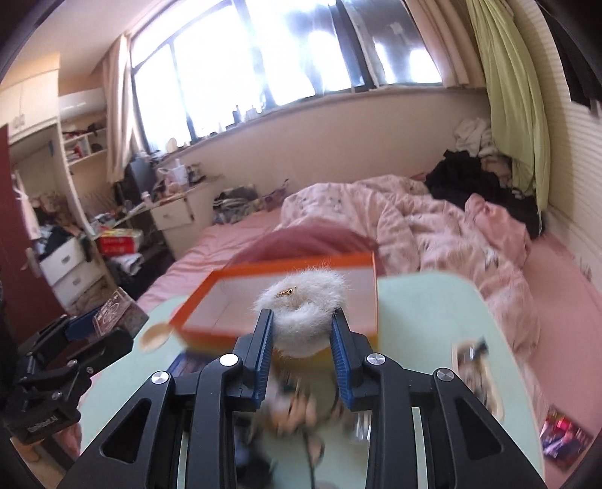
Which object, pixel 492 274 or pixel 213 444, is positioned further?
pixel 492 274

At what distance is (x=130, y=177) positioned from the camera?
1526mm

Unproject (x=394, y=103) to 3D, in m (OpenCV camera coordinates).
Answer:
(0.510, -0.830, 0.993)

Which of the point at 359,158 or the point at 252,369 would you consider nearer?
the point at 252,369

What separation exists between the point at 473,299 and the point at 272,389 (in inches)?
10.37

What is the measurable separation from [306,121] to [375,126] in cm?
39.9

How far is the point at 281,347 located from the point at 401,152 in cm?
131.7

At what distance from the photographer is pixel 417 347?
0.21 m

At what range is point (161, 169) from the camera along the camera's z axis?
5.253ft

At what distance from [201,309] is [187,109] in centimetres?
183.4

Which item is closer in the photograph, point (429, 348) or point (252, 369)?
point (252, 369)

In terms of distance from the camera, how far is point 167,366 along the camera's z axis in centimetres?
27.2

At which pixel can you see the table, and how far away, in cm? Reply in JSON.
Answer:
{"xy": [425, 316], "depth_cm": 24.6}

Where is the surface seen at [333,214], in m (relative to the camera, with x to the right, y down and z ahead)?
(0.094, -0.117, 0.653)

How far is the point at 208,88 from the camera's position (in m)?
1.31

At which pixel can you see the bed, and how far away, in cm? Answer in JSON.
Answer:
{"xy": [233, 245], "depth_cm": 112.2}

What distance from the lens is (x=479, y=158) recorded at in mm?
822

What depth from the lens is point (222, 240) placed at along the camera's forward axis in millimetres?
1207

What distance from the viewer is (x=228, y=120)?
4.598 ft

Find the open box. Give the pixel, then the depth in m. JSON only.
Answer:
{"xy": [235, 304], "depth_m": 0.363}
